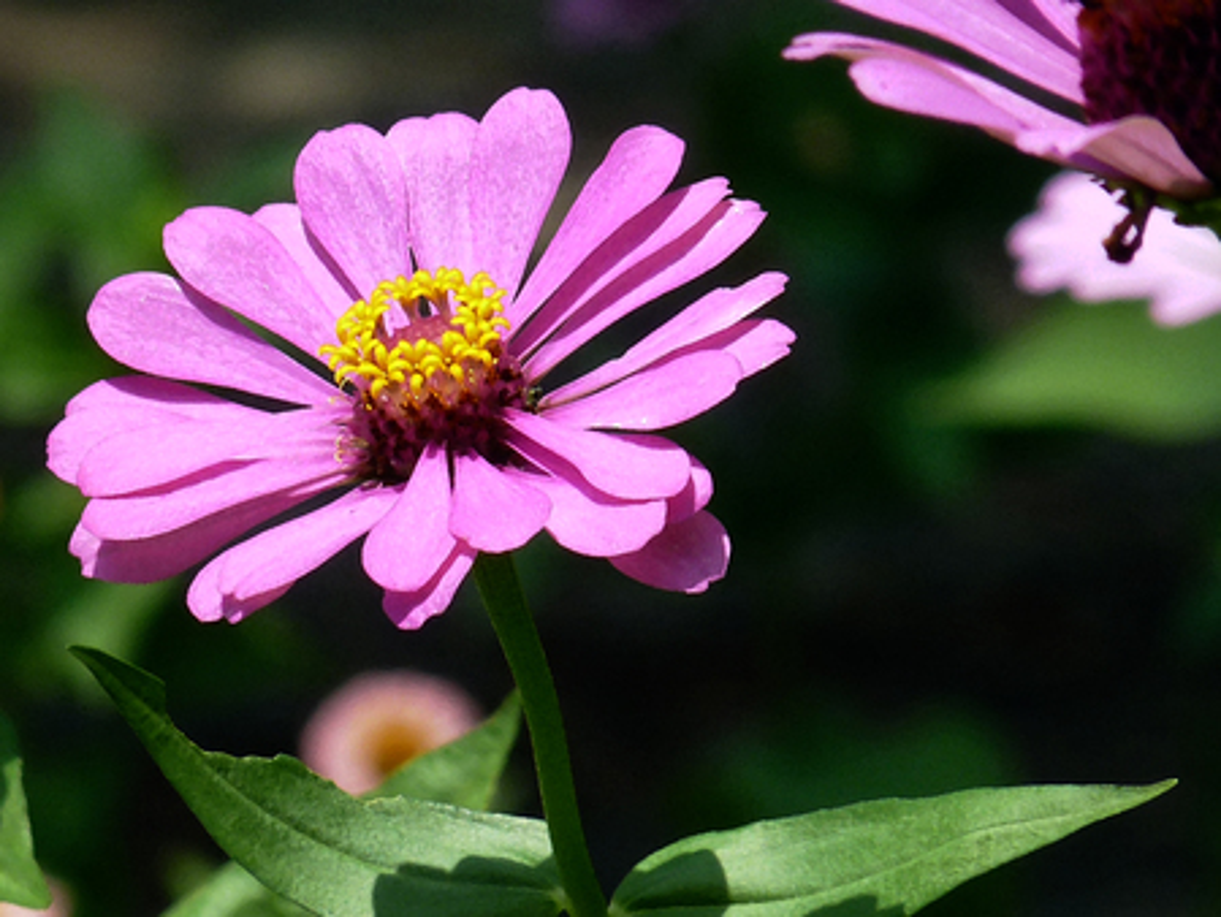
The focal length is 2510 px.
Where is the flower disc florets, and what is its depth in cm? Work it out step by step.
Location: (424, 373)
Opposite edges: (370, 478), (476, 275)
Apparent size = sqrt((476 - 370)^2 + (478 - 275)^2) = 229 px
Actual size: about 1.9 cm
Depth = focal length * actual size / apparent size = 2510 * 1.9 / 229 = 20.8 cm
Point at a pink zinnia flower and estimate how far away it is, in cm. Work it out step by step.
Location: (419, 367)
Opposite edges: (50, 465), (782, 280)
Apparent size = sqrt((782 - 50)^2 + (465 - 280)^2) = 755 px
Actual size: about 6.0 cm
Depth = focal length * actual size / apparent size = 2510 * 6.0 / 755 = 19.9 cm
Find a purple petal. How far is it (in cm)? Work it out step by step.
Location: (194, 340)
Opposite edges: (93, 299), (329, 397)
Apparent size = sqrt((329 - 93)^2 + (397 - 299)^2) = 256 px
Actual size: about 2.1 cm
Depth = focal length * actual size / apparent size = 2510 * 2.1 / 256 = 20.6 cm
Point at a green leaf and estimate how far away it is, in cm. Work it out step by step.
Location: (462, 763)
Opposite edges: (367, 796), (519, 725)
Apparent size = sqrt((519 - 367)^2 + (796 - 725)^2) = 168 px
Actual size: about 1.5 cm
Depth = focal length * actual size / apparent size = 2510 * 1.5 / 168 = 22.4 cm
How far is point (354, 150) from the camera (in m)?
0.21
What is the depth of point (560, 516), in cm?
18.3
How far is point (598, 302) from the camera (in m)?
0.20
